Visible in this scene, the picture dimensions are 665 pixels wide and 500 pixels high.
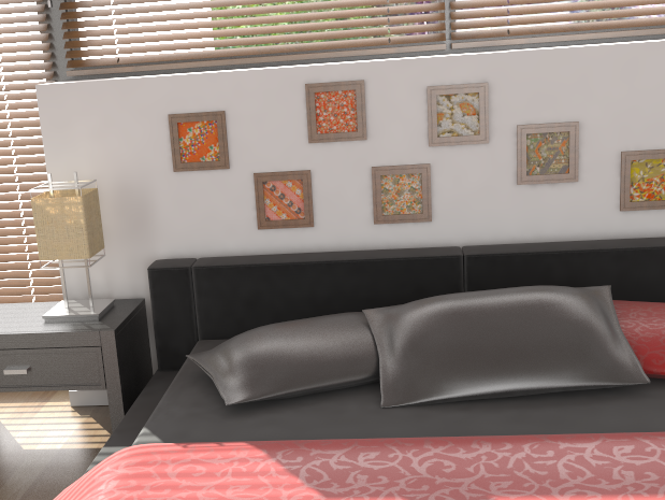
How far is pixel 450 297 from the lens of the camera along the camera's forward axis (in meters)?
2.77

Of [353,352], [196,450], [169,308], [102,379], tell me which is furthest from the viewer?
[169,308]

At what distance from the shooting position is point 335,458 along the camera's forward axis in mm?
2185

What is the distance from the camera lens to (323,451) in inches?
87.5

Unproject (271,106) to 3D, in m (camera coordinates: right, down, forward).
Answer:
(-0.21, -0.49, 3.30)

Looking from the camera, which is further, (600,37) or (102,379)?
(600,37)

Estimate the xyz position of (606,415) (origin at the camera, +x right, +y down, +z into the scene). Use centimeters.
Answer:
(69, 42, 245)

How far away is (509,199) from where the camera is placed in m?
3.32

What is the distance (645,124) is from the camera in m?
3.24

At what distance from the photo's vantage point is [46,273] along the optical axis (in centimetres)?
377

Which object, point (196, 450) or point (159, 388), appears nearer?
point (196, 450)

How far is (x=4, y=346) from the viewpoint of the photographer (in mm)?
3071

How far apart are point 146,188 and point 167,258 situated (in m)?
0.26

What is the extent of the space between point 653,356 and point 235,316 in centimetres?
136

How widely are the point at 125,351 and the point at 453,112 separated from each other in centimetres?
136

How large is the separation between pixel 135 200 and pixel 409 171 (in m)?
0.98

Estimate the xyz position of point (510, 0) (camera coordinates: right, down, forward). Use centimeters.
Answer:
(62, -87, 345)

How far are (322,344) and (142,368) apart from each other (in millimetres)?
891

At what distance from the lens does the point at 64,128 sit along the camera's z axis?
11.0ft

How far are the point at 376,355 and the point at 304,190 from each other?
0.82 metres

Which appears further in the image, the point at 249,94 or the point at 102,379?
the point at 249,94

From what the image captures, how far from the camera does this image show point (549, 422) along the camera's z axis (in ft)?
7.95

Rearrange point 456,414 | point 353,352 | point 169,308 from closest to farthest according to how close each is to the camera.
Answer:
point 456,414 < point 353,352 < point 169,308
